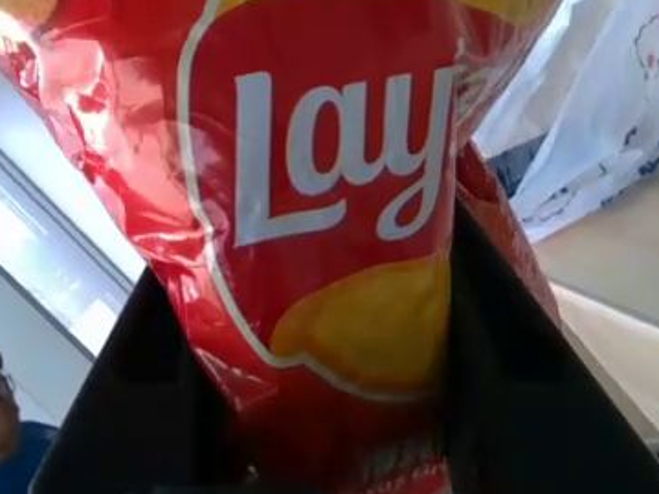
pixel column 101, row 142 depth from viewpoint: 2.6 in
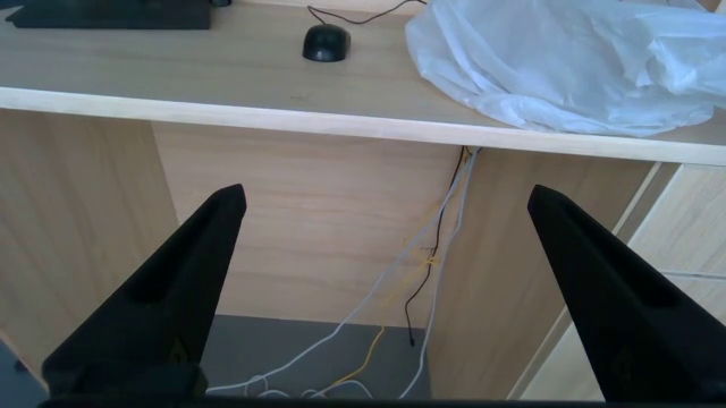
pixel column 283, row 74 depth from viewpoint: 14.0 in
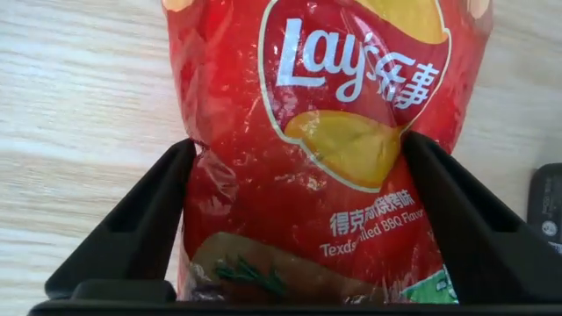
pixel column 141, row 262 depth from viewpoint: 2.8 in
